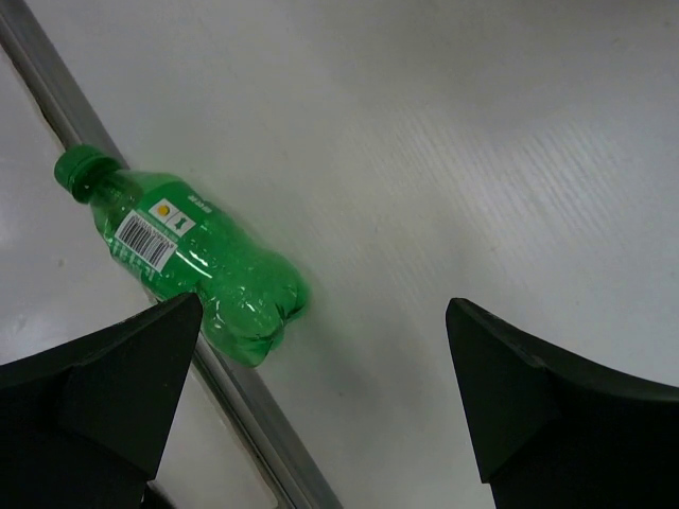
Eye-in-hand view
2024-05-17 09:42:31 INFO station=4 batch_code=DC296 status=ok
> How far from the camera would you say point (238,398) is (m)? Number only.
0.275
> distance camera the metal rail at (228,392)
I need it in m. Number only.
0.275
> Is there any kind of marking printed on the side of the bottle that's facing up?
Yes, there is a black-and-white barcode printed on it.
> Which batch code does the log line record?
The log line records batch code DC296.
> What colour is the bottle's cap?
The cap is green.
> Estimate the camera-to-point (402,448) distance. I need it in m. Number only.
0.256
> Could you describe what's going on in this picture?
A plastic bottle lies on its side on a pale, smooth surface, partly over a grey metal strip that runs diagonally across the left side. Two dark gripper fingers reach in from the lower left and lower right corners. The lighting is rather dim.
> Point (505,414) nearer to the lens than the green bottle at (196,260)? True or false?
true
